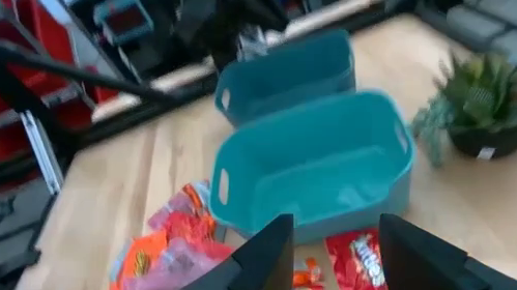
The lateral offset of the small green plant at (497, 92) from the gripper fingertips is 16 centimetres right.
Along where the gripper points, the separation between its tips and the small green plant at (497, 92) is 21 centimetres.
